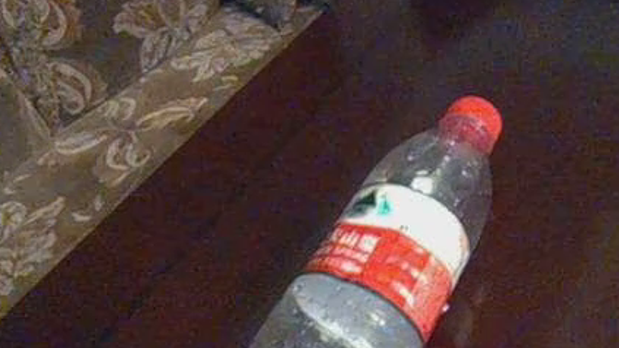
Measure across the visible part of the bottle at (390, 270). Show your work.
True size ≈ 5.9 cm
Edges: (334, 228), (441, 309)
Apparent size = √((441 - 334)² + (309 - 228)²) = 134 px
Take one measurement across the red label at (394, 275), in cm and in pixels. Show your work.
True size ≈ 5.8 cm
Edges: (329, 236), (443, 305)
Apparent size = √((443 - 329)² + (305 - 236)²) = 133 px
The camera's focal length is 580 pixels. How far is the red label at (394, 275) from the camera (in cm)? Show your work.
Distance = focal length × true size / apparent size = 580 × 5.8 / 133 = 25.3 cm
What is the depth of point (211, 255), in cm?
34.7
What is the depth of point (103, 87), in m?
1.23
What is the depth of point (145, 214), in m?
0.38
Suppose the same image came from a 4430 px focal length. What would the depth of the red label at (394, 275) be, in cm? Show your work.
Distance = focal length × true size / apparent size = 4430 × 5.8 / 133 = 193.2 cm
